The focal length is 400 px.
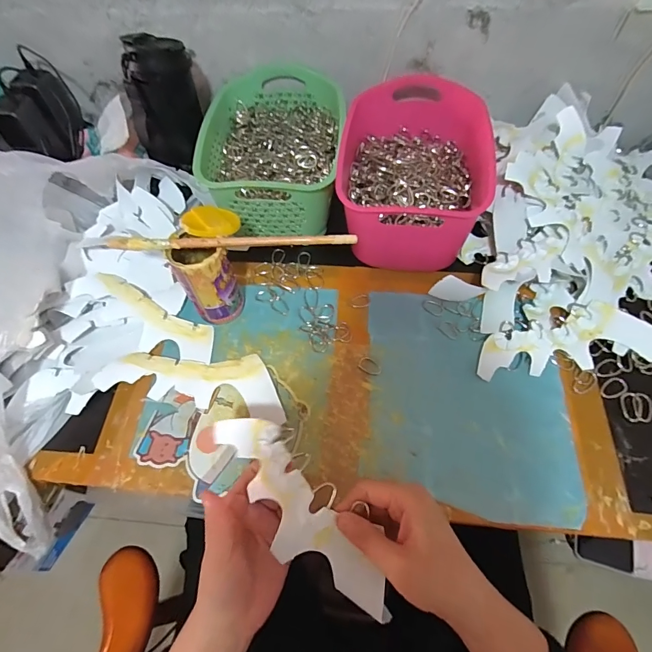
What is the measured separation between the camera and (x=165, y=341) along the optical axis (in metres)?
0.513

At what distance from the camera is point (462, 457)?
0.441 meters

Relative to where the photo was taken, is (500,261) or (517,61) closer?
(500,261)

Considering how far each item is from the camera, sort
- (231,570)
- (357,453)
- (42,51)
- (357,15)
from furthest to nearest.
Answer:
(42,51) → (357,15) → (357,453) → (231,570)

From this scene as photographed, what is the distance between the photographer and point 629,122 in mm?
652

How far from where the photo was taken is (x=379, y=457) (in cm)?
43.9

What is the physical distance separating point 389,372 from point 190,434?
0.244m

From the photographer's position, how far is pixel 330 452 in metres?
0.442

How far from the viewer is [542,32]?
0.546 meters

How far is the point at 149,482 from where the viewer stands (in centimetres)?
43.4

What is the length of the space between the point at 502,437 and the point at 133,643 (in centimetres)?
46.8

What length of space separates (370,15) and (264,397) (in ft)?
1.769

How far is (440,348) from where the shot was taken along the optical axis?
498 millimetres

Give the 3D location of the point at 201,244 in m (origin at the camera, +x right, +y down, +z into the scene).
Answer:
(-0.135, -0.088, 0.433)

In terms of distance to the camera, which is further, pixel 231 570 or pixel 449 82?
pixel 449 82

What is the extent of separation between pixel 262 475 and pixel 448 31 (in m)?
0.624

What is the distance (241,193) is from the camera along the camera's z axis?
1.861 ft

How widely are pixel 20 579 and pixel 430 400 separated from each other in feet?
3.836

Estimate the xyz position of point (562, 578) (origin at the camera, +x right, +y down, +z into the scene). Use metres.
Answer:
(0.591, 0.631, 0.995)

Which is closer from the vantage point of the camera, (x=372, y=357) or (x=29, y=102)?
(x=372, y=357)

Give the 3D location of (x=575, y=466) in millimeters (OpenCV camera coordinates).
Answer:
(269, 152, 430)

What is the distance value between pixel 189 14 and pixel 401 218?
0.415m

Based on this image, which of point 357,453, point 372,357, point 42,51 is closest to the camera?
point 357,453
